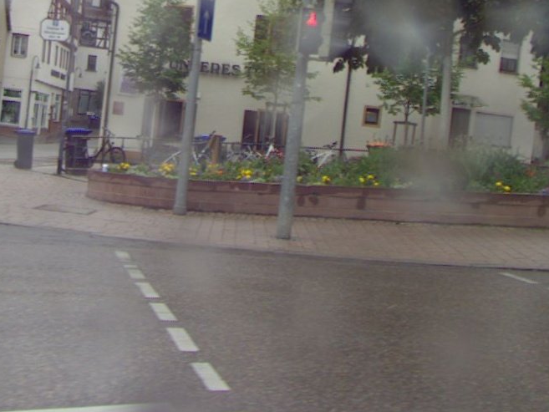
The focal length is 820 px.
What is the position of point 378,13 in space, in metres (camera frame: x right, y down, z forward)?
(1.75, -3.22, 14.65)

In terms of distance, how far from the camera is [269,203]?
12544 millimetres

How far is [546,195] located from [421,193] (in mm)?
1691

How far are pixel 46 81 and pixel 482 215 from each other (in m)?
48.9

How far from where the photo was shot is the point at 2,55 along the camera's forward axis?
165ft

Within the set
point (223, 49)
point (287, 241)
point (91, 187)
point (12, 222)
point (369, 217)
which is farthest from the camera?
point (223, 49)

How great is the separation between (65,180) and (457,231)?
7364mm

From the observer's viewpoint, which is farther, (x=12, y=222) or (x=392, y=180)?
(x=392, y=180)

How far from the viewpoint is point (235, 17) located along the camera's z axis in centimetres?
2945

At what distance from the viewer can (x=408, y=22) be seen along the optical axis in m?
15.9

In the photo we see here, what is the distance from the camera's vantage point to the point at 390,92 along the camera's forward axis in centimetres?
2681

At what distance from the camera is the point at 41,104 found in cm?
5627

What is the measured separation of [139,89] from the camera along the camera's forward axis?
97.5ft

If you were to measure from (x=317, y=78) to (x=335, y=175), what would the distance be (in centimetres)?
1672

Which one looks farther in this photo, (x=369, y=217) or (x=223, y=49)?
(x=223, y=49)

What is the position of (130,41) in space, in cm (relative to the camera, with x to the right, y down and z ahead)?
(-526, -579, 2960)

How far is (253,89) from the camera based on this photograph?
1164 inches

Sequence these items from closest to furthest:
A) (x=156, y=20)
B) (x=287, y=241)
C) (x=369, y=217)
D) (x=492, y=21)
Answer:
1. (x=287, y=241)
2. (x=369, y=217)
3. (x=492, y=21)
4. (x=156, y=20)

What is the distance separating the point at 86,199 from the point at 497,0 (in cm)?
767

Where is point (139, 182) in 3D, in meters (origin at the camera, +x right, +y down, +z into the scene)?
(-2.09, -0.33, 12.60)

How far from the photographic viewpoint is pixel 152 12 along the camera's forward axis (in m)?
26.1

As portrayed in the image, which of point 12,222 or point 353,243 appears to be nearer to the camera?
point 12,222

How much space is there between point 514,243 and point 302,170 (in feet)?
15.2
